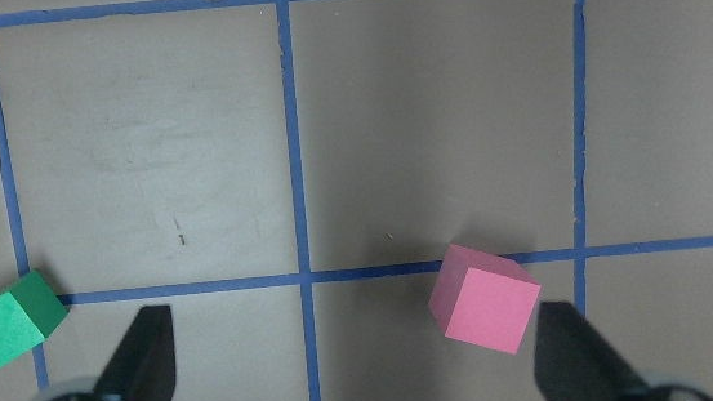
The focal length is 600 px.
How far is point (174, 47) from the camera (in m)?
0.489
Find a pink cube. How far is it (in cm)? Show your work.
Location: (485, 298)
Opposite edges: (469, 342), (498, 256)
Apparent span = √((498 − 469)² + (342 − 256)²) = 91 px
Real span ≈ 7.5 cm
Distance = focal length × real span / apparent span = 600 × 7.5 / 91 = 49.5 cm
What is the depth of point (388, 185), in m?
0.507
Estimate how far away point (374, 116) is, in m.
0.498
